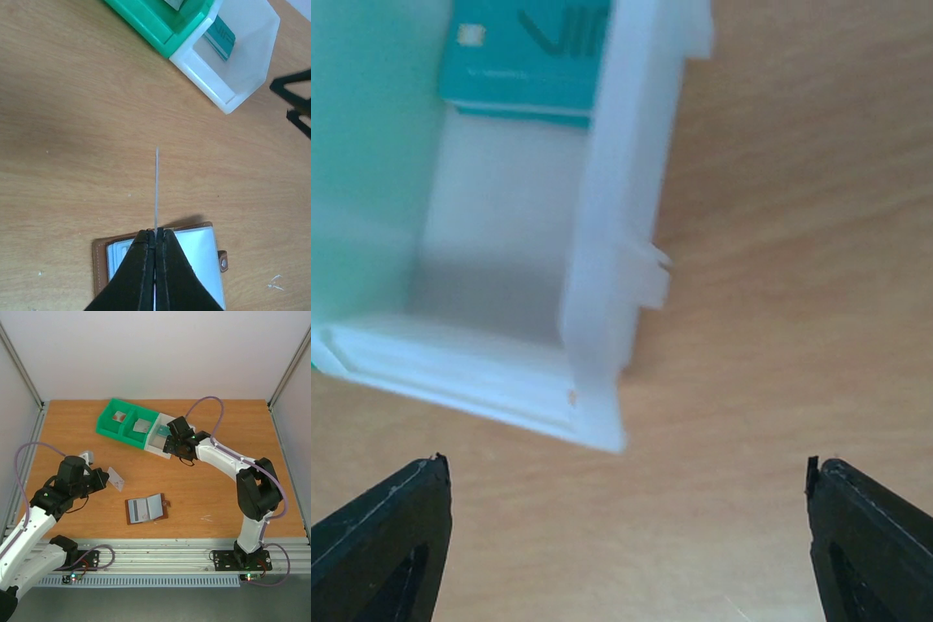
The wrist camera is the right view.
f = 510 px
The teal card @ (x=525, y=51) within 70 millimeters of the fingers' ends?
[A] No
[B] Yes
[A] No
